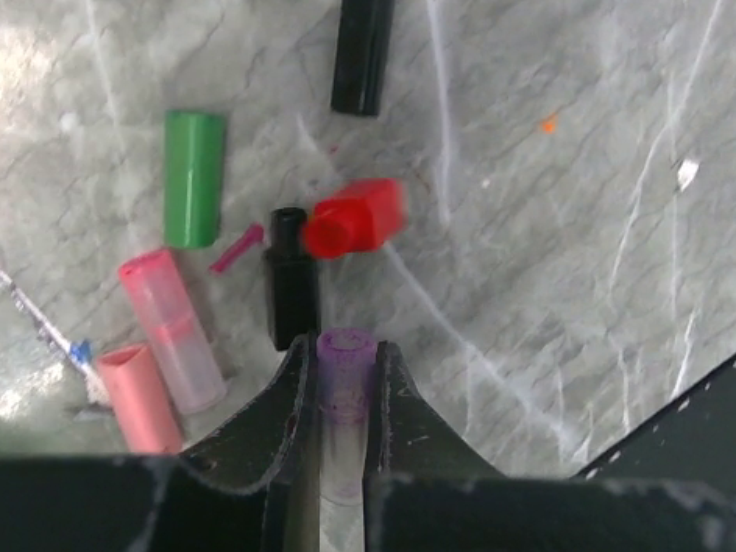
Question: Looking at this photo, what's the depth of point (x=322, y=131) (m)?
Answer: 0.151 meters from the camera.

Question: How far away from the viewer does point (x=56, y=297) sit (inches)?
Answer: 5.7 inches from the camera.

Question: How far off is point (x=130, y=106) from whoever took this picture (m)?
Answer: I'd estimate 0.138 meters.

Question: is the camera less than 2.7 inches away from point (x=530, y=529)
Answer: yes

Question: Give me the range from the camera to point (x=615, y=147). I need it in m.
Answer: Roughly 0.176 meters from the viewpoint.

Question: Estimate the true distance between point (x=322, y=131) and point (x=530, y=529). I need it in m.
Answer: Roughly 0.131 meters.

